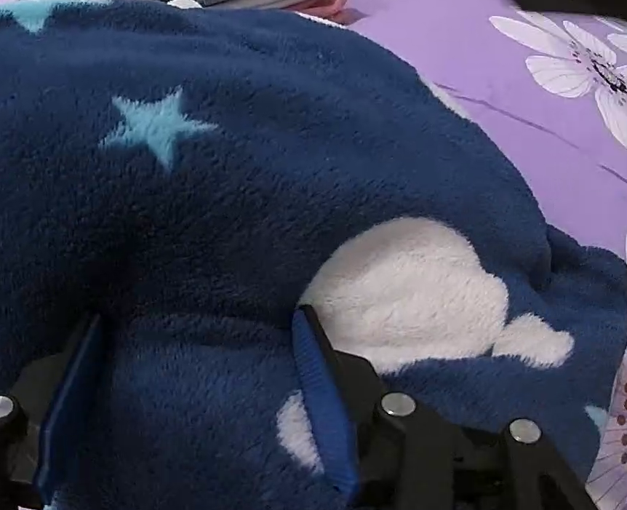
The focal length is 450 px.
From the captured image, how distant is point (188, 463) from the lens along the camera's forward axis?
9.2cm

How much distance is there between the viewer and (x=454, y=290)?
0.130m

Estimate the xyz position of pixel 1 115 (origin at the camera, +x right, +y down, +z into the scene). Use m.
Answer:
(-0.082, -0.037, 0.095)

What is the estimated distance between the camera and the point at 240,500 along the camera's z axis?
90mm

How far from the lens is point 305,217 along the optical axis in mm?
120

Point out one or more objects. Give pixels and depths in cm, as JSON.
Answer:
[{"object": "navy fleece garment", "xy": [207, 203], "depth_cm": 11.3}]

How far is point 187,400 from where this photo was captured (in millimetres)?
99

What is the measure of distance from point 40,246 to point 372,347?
3.59 inches

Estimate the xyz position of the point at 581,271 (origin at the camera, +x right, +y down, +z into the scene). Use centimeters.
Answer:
(12.2, 1.0, 17.6)

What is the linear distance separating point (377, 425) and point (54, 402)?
0.207ft

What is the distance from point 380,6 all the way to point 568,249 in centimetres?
33.0

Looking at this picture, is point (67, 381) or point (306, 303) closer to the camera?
point (67, 381)

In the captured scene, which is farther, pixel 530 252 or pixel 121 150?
pixel 530 252

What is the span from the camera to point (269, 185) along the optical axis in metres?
0.118

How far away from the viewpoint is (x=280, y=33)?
0.153m

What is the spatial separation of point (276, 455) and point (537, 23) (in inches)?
19.51

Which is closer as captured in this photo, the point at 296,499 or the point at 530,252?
the point at 296,499

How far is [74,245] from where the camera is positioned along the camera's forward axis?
9.9 cm
